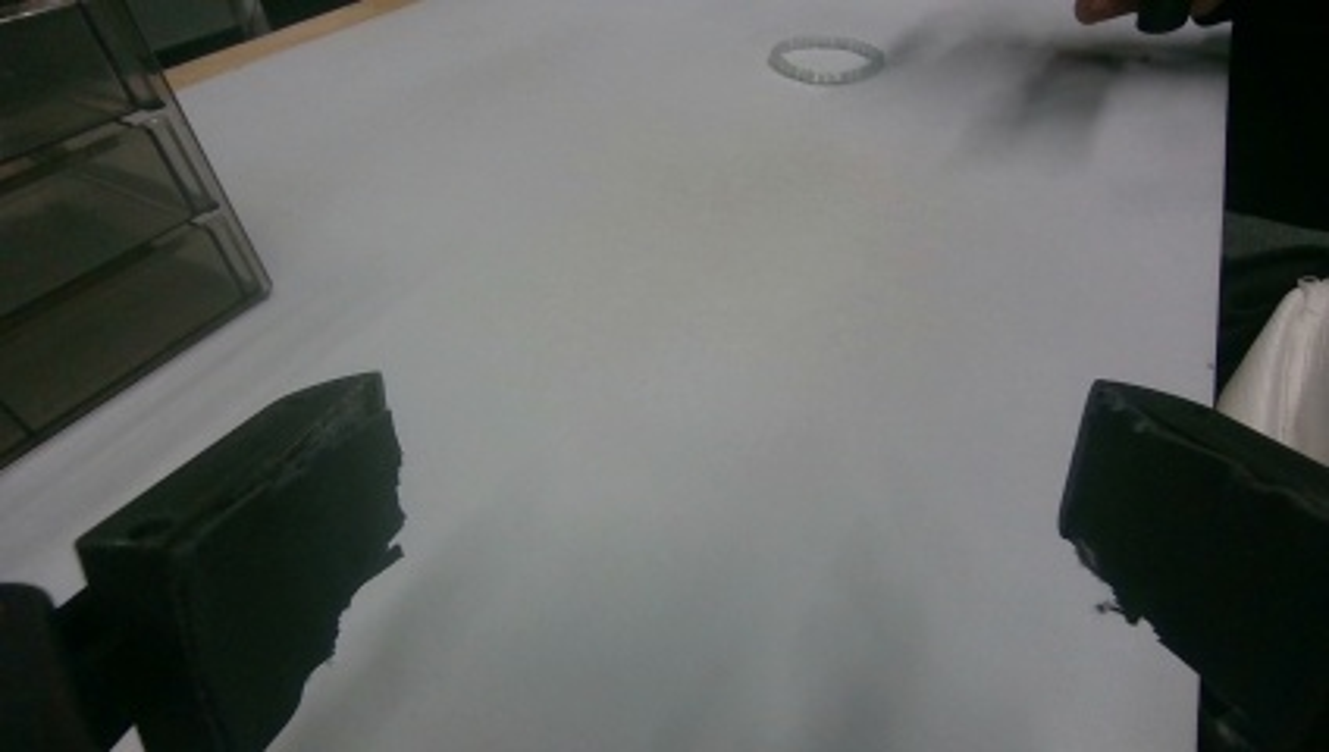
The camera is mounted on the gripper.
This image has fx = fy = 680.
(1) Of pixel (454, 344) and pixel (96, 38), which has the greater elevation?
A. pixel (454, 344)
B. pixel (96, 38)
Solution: B
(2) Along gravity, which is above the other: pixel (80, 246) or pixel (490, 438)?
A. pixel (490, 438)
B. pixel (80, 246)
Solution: B
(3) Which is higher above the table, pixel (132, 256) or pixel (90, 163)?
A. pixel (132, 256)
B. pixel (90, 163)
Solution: B
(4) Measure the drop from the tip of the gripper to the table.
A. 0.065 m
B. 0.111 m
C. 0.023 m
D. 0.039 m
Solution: A
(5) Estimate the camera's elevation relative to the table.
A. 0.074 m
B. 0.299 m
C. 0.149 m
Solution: C
